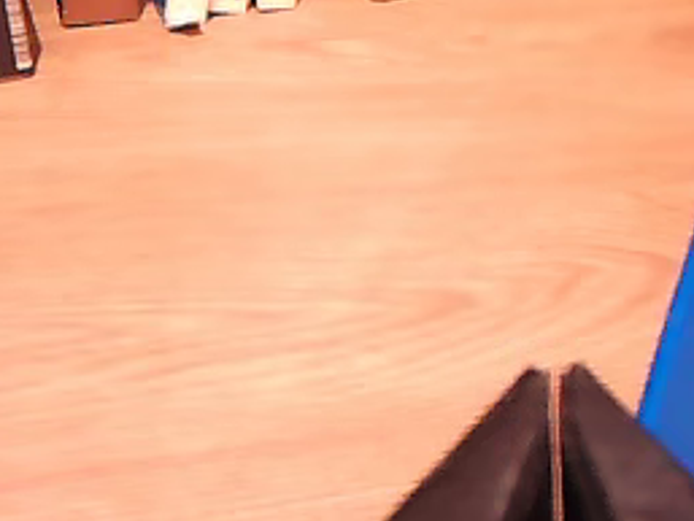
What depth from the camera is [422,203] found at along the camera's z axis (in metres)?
0.389

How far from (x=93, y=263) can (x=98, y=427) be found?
2.68 inches

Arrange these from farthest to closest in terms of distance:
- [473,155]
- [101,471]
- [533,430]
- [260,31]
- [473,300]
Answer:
[260,31], [473,155], [473,300], [101,471], [533,430]

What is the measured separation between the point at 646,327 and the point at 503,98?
5.26 inches

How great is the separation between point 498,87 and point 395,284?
122mm

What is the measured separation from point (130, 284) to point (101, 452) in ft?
0.212

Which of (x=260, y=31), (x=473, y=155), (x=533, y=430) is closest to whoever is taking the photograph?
(x=533, y=430)

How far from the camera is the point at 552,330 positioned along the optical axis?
33.8cm

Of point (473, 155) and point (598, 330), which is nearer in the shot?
point (598, 330)

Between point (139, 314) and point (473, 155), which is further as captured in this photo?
point (473, 155)

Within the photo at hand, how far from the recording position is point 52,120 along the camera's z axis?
0.436 metres

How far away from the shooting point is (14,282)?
1.196 ft

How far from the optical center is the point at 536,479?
4.23 inches

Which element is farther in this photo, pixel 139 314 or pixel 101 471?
pixel 139 314

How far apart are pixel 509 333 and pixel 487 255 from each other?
36 mm

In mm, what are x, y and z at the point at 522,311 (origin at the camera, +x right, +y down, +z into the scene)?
(49, 15, 345)

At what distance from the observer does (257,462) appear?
0.305 meters

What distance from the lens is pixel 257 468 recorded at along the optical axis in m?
0.304

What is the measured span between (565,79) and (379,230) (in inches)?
4.69

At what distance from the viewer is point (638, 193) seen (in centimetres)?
39.1

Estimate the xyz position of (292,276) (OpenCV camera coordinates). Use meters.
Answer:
(-0.015, 0.005, 0.362)

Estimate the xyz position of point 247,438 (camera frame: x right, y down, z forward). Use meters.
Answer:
(-0.024, 0.043, 0.311)

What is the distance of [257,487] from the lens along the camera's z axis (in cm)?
29.9
